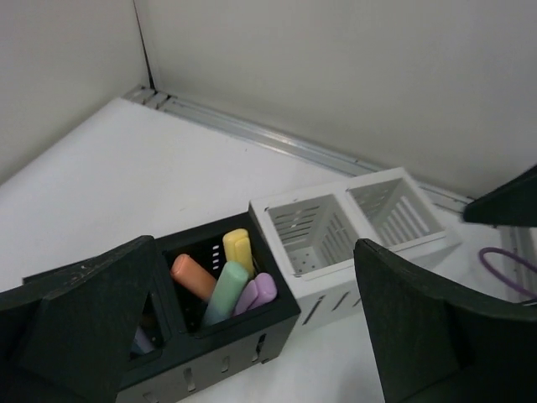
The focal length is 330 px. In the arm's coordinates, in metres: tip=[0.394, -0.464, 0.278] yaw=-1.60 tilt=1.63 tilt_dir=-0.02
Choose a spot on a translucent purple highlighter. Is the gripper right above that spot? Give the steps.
Translucent purple highlighter: at (260, 291)
Where the gripper would land: (237, 343)
Gap right in the picture ≈ 0.014 m
Gap up in the picture ≈ 0.035 m
Picture right, in the arm's axes = (cos(yaw), sin(yaw)) = (cos(-1.60), sin(-1.60)) = (-0.029, -1.000)
Picture up, in the arm's axes = (-sin(yaw), cos(yaw)) = (1.000, -0.029)
Move = gap right × picture right + gap up × picture up = 0.014 × (-0.029, -1.000) + 0.035 × (1.000, -0.029) = (0.035, -0.015) m
New position = tip + move = (0.394, -0.464) + (0.035, -0.015) = (0.429, -0.479) m
Distance to move = √(0.035² + (-0.015)²) = 0.038 m
Lined up (within 0.02 m)? 0.038 ≥ 0.02, so no
